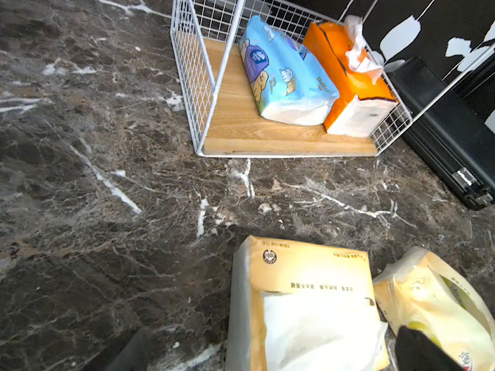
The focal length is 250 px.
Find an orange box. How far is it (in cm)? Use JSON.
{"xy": [365, 104], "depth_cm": 33.5}
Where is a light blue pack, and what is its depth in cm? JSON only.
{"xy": [296, 93], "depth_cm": 31.1}
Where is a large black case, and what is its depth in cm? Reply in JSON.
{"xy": [451, 138], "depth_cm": 44.5}
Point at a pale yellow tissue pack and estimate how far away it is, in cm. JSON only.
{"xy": [426, 298], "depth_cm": 24.5}
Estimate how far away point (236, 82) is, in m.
0.34
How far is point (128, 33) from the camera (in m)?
0.31
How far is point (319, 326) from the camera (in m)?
0.18
